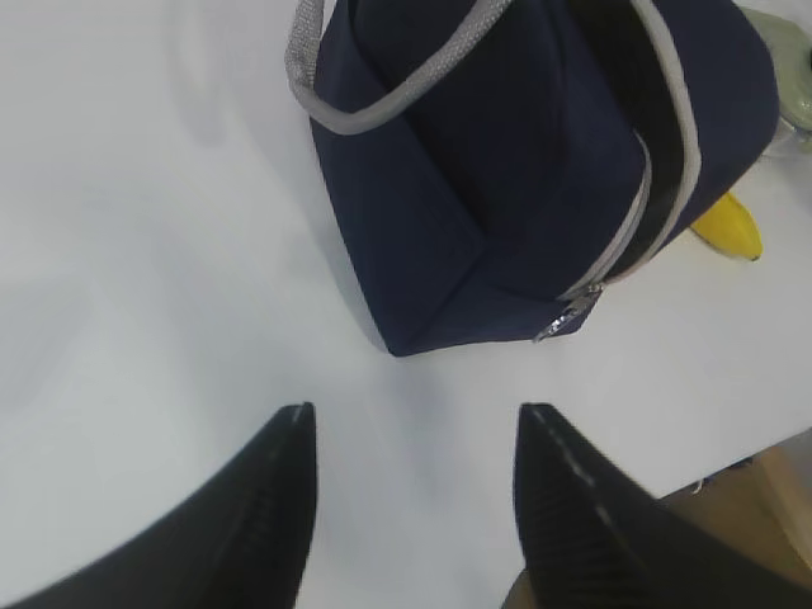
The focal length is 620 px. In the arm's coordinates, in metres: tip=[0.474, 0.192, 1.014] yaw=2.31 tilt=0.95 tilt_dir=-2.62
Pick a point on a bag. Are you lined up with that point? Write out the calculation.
Bag: at (506, 164)
Where the gripper would land if lowered vertically: (278, 580)
Gap right in the image ≈ 0.063 m
Gap up in the image ≈ 0.149 m
Image right, in the arm's axes = (cos(yaw), sin(yaw)) = (cos(2.31), sin(2.31)) = (-0.674, 0.739)
Image up, in the arm's axes = (-sin(yaw), cos(yaw)) = (-0.739, -0.674)
Move = gap right × image right + gap up × image up = 0.063 × (-0.674, 0.739) + 0.149 × (-0.739, -0.674) = (-0.153, -0.054) m
New position = tip + move = (0.474, 0.192) + (-0.153, -0.054) = (0.321, 0.138) m
Distance to move = √((-0.153)² + (-0.054)²) = 0.162 m
Lined up (within 0.02 m)? 0.162 ≥ 0.02, so no
